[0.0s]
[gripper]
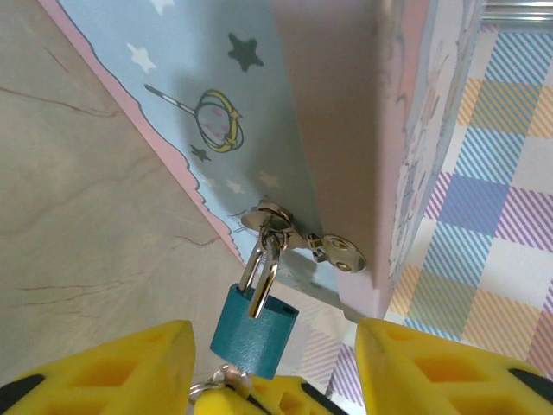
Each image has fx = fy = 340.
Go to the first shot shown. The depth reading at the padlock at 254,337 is 0.109 m.
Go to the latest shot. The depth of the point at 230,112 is 0.071 m.
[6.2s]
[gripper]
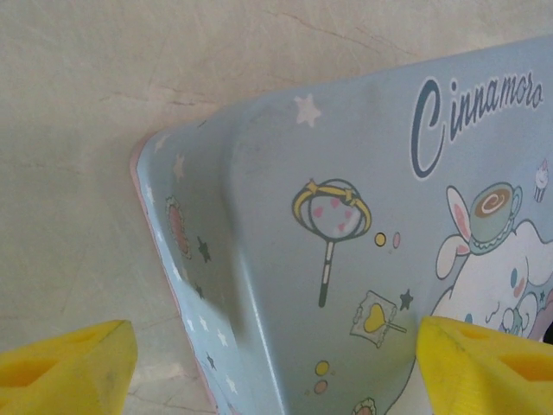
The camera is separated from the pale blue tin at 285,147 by 0.061 m.
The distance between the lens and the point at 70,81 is 0.103 m.
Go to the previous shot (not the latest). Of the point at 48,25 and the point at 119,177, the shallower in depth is the point at 48,25.
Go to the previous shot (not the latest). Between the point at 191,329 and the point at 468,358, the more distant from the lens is the point at 191,329.
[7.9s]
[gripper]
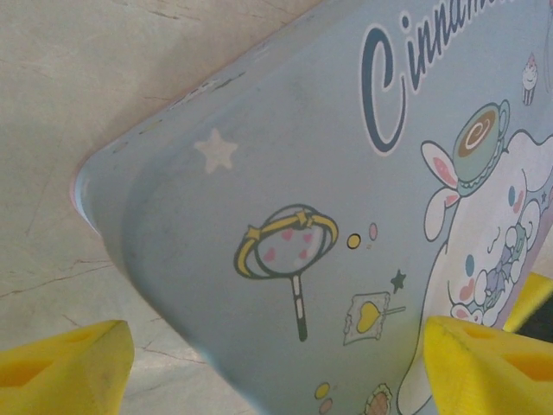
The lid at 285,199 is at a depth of 0.071 m.
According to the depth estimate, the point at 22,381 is 0.070 m from the camera.
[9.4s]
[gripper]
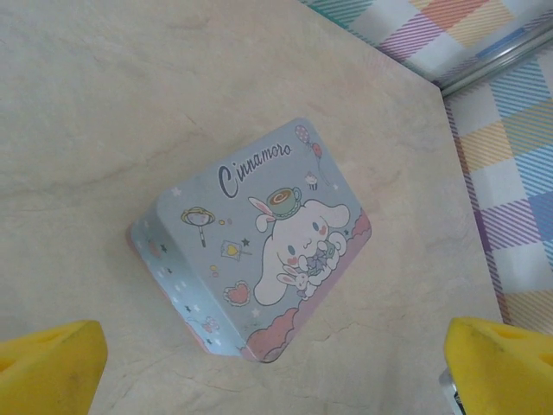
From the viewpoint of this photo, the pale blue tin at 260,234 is 0.239 m away.
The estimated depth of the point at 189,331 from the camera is 0.266 m.
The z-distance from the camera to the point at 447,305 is 0.506 m.
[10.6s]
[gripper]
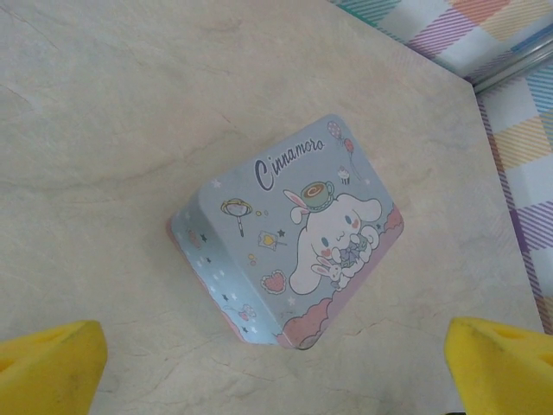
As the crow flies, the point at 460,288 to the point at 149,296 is 0.424 m.
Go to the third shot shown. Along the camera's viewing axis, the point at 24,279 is 0.097 m out.
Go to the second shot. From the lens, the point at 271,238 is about 0.062 m away.
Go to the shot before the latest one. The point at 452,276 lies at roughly 0.541 m from the camera.
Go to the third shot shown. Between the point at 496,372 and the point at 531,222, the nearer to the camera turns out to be the point at 496,372.
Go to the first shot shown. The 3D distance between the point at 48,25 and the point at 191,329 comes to 0.079 m.
